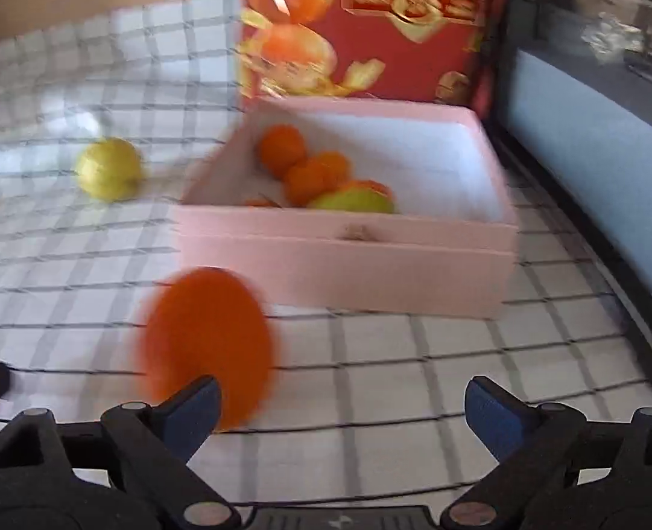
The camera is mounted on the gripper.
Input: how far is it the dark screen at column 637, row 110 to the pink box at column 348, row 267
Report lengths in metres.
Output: 0.219 meters
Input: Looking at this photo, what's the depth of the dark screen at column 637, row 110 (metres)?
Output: 0.231 meters
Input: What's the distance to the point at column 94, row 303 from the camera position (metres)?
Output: 0.282 meters
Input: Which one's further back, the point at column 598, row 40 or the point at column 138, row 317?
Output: The point at column 598, row 40
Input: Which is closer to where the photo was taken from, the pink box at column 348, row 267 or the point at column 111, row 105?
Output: The pink box at column 348, row 267
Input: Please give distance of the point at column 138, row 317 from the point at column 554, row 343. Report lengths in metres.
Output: 0.261 meters
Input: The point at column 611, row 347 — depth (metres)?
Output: 0.239 meters
